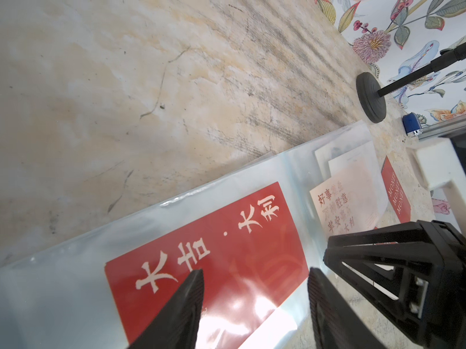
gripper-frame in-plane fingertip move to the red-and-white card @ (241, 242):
left 13 millimetres; down 31 millimetres
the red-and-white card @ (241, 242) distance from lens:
156 millimetres
